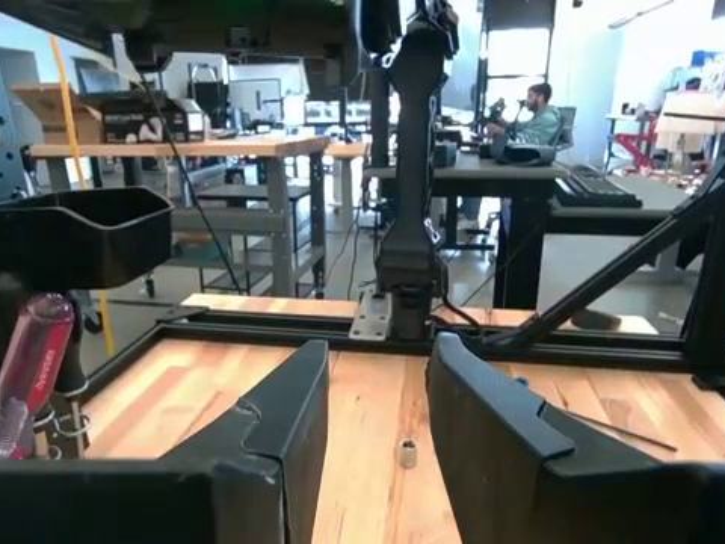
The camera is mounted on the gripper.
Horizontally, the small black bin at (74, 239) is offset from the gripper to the left.
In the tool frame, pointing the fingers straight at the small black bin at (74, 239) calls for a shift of 0.171 m to the left and 0.024 m down.
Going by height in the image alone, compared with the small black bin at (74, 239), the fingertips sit lower.
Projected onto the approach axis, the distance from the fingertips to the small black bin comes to 0.188 m.
